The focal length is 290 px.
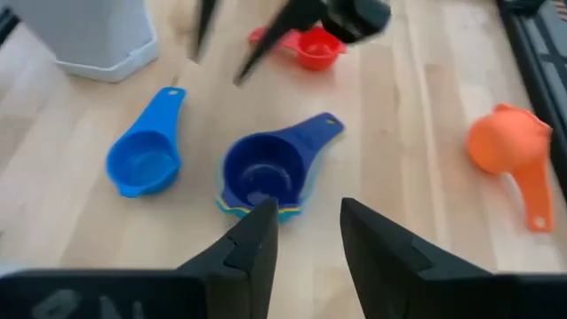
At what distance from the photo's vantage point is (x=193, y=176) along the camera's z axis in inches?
12.29

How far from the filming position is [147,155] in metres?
0.309

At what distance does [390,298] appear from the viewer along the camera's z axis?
2.50 inches

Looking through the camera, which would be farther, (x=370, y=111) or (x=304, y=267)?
(x=370, y=111)

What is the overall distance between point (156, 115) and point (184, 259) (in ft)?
0.495

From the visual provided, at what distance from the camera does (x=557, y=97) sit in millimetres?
383

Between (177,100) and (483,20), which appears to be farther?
(483,20)

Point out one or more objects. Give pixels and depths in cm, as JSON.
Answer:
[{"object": "dark blue cup", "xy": [261, 173], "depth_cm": 30.1}]

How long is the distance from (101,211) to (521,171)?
44.9cm

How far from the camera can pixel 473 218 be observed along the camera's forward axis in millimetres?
318

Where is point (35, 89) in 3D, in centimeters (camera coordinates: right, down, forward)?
(-30.1, -8.5, 34.4)

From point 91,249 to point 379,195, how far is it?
0.979 ft

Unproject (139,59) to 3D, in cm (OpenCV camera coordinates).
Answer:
(-18.0, -12.6, 35.8)

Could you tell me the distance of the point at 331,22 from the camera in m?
0.235

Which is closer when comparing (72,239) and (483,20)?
(72,239)

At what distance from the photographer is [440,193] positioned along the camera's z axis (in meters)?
0.328

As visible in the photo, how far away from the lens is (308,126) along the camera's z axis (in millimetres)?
285

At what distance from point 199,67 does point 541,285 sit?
0.396 metres
